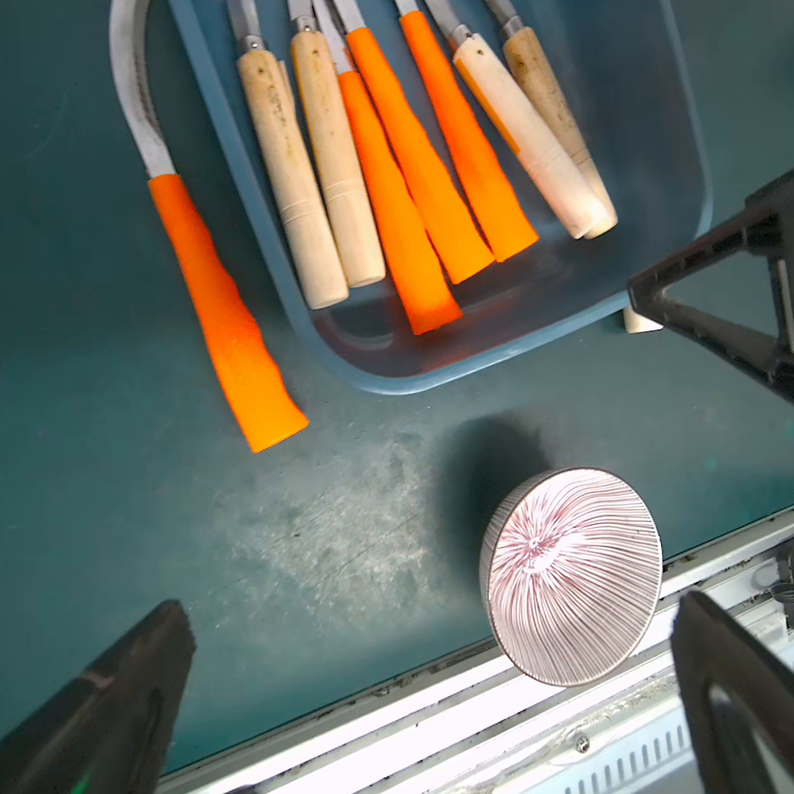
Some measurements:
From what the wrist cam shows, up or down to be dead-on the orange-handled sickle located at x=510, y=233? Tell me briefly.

Up, in the camera frame.

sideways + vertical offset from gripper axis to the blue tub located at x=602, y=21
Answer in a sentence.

Slide 108 millimetres to the right and 140 millimetres up.

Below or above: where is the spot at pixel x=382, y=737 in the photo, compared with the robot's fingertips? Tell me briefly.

The spot at pixel x=382, y=737 appears below the robot's fingertips in the photo.

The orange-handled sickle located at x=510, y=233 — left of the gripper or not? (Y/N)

N

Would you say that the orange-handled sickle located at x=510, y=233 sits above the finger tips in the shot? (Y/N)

Y.

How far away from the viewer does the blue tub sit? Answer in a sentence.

Its depth is about 268 millimetres.

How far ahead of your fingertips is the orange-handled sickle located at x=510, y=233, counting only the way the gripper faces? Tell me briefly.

Estimated 221 millimetres.

